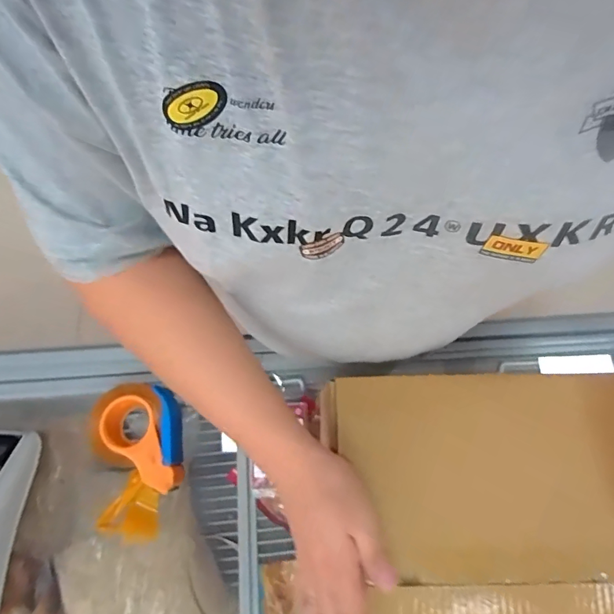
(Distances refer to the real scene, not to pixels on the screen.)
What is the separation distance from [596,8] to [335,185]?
124 mm

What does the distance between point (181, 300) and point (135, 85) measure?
0.20 meters

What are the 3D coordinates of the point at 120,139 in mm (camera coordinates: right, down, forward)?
(-98, -88, 227)

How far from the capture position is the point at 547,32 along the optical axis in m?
0.17

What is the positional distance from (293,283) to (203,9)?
0.17 m

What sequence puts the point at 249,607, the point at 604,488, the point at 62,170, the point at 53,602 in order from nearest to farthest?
the point at 62,170, the point at 604,488, the point at 249,607, the point at 53,602

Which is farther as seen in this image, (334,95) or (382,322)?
(382,322)

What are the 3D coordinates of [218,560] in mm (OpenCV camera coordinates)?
(-167, 476, 805)

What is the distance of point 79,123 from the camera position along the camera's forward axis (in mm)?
220

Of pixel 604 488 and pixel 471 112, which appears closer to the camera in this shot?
pixel 471 112

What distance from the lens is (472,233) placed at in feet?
0.83

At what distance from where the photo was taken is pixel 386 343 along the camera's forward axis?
15.10 inches

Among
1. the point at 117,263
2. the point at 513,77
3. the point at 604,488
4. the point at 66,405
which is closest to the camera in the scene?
the point at 513,77

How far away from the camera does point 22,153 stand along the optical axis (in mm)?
254

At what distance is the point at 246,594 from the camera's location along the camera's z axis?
23.61 inches

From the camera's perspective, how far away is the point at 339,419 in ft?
1.30

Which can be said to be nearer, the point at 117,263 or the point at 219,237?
the point at 219,237

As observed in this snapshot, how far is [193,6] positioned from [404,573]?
0.41m

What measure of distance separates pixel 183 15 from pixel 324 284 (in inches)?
6.94

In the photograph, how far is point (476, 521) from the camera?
392mm

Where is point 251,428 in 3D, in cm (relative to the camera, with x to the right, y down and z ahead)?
(-4.6, 10.1, 35.6)

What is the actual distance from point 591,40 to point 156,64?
7.07 inches

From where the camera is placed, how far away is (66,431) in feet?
2.67
